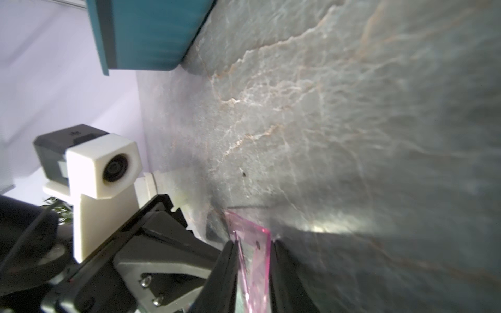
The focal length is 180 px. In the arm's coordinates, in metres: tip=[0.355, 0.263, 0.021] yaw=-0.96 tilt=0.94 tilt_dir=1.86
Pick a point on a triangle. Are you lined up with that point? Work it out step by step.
Triangle: pixel (255, 259)
Spot straight below the gripper: (268, 242)
Error right in the picture: about -0.014 m
Error up in the picture: about -0.021 m
Picture right, in the arm's axes = (cos(yaw), sin(yaw)) = (cos(-0.96), sin(-0.96)) = (0.574, -0.819)
Picture up, in the arm's axes = (-sin(yaw), cos(yaw)) = (0.819, 0.574)
Move = error right * picture right + error up * picture up = -0.014 * (0.574, -0.819) + (-0.021) * (0.819, 0.574) = (-0.025, -0.001) m
Target = tip + move = (0.355, 0.263) + (-0.025, -0.001) = (0.330, 0.262) m
Distance to move = sqrt((-0.025)^2 + (-0.001)^2) = 0.025 m
Lined up (within 0.02 m)? 0.025 >= 0.02, so no
